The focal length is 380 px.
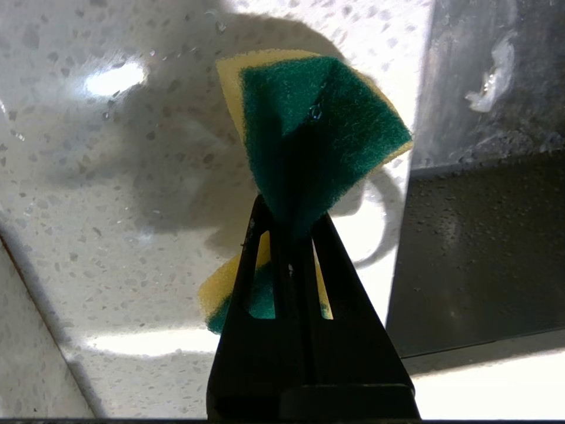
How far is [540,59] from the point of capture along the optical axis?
0.385m

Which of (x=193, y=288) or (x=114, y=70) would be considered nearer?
(x=114, y=70)

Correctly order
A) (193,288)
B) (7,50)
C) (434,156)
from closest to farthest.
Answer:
(7,50)
(193,288)
(434,156)

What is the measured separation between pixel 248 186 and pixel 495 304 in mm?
225

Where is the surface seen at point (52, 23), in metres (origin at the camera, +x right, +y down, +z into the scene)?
(-0.069, -0.057, 0.110)

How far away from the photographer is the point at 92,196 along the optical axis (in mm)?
137

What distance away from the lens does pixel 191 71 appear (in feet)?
0.405

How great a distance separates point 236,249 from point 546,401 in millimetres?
251

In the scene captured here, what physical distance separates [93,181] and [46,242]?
0.033 metres

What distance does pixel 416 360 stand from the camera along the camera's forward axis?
0.238 meters

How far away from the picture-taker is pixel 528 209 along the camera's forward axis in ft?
1.224

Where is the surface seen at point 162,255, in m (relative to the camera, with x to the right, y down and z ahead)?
(-0.050, 0.018, 0.155)

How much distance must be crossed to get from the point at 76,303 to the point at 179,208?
0.065 m

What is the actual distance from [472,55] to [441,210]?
0.480 feet

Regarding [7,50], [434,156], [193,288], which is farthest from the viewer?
[434,156]

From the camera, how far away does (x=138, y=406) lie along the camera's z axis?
7.70 inches

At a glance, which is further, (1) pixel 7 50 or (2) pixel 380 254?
(2) pixel 380 254

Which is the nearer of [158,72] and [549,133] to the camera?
[158,72]

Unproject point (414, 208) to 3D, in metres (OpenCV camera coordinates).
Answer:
(0.125, -0.004, 0.380)

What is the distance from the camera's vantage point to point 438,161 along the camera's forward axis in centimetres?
41.7

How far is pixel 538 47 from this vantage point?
0.379 metres

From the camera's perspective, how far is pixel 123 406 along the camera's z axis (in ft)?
0.636

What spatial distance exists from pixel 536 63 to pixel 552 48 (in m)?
0.018
